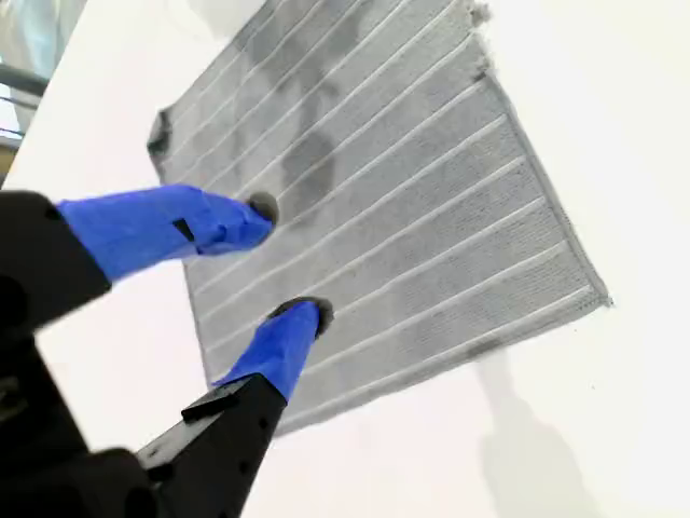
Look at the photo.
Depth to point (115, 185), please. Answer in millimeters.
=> Depth: 509 millimeters.
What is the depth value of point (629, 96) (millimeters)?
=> Approximately 225 millimeters.
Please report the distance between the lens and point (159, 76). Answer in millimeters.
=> About 474 millimeters from the camera.
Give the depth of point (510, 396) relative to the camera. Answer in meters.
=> It's 0.246 meters away.
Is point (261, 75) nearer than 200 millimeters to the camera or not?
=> no
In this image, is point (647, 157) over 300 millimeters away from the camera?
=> no
